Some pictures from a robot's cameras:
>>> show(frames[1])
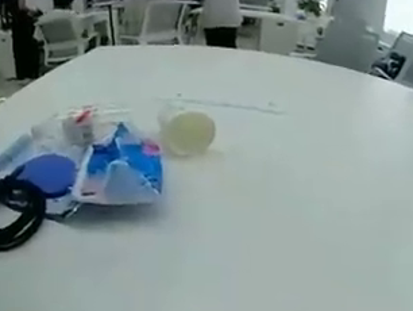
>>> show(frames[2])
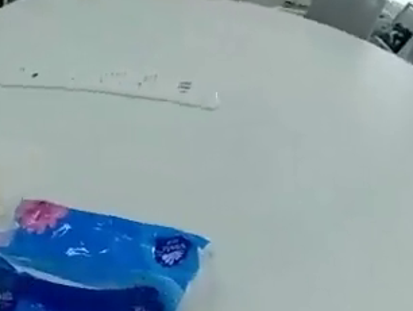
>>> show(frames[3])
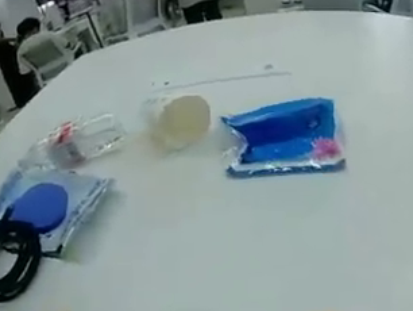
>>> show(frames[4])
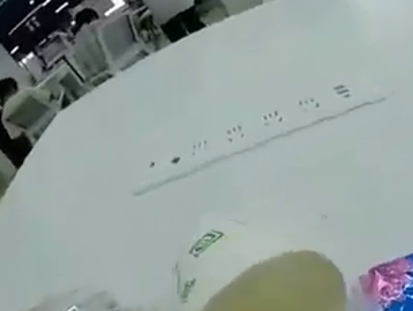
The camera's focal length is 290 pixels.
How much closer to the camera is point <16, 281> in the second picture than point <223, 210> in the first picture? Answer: 20.1 centimeters
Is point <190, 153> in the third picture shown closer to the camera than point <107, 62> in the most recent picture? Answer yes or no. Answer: yes
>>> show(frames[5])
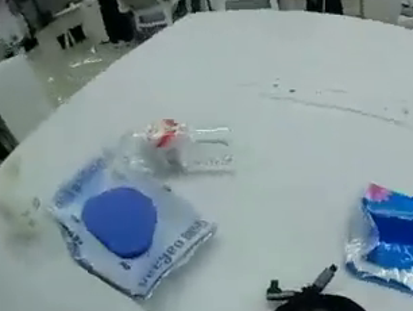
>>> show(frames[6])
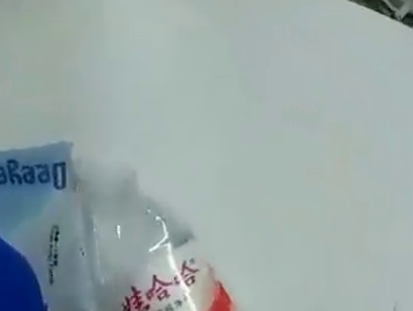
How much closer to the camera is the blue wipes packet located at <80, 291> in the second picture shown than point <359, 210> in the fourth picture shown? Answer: 5.5 centimeters
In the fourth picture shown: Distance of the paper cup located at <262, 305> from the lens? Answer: about 10.0 centimeters
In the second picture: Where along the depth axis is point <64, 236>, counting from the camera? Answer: about 14.6 centimeters
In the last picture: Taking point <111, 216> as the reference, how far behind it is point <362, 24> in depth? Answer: about 22.5 centimeters
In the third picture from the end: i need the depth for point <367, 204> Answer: about 17.1 centimeters
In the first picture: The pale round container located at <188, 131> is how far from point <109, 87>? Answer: about 36.6 centimeters
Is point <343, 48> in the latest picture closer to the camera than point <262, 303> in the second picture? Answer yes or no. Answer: no
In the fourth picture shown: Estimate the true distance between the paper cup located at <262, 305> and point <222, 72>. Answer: about 40.0 centimeters
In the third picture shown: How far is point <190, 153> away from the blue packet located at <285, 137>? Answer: about 11.5 centimeters
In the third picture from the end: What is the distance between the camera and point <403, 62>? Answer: about 26.8 centimeters
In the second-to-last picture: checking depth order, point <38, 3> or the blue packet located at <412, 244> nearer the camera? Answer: the blue packet located at <412, 244>
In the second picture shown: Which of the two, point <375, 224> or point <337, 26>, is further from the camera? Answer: point <337, 26>
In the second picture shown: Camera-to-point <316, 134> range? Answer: about 28.8 centimeters
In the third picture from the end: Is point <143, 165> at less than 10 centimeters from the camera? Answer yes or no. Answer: no
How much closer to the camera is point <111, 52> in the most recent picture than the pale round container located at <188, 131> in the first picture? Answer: 17.4 centimeters
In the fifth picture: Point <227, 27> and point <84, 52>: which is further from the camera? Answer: point <84, 52>
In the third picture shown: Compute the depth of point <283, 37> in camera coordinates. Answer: about 68.1 centimeters
